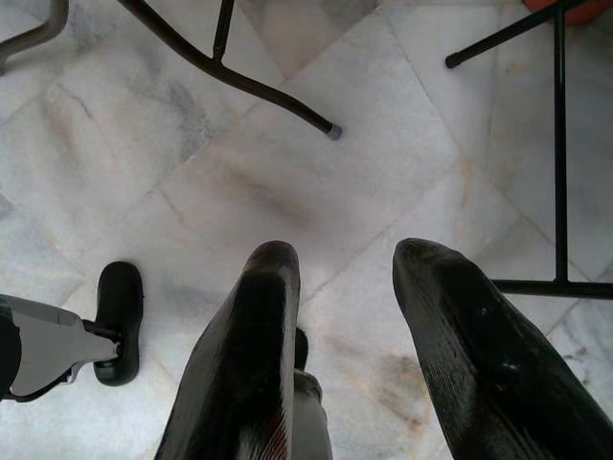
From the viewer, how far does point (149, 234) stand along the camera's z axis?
0.66 meters

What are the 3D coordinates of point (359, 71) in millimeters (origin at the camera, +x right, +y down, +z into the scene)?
(98, -293, 711)

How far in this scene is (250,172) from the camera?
68.0cm

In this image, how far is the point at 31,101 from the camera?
0.69 m

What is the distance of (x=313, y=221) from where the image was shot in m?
0.67

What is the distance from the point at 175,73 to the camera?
0.70 metres

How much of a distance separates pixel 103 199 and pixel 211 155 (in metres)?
0.20

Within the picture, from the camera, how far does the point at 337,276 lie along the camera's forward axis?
66.1 centimetres

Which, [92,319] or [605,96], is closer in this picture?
[92,319]

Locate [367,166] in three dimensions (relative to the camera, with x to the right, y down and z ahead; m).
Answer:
(0.108, -0.112, 0.686)

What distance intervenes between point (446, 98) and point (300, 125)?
27.7cm

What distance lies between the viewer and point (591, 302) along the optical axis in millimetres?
686

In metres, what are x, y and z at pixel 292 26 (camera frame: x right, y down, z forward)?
(-0.026, -0.381, 0.719)

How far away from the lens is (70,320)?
45.5 centimetres

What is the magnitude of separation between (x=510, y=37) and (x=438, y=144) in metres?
0.20

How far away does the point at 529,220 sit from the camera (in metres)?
0.69

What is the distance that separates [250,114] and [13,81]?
0.43 metres

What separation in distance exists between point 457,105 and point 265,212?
0.40 metres

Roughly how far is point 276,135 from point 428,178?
0.926 feet
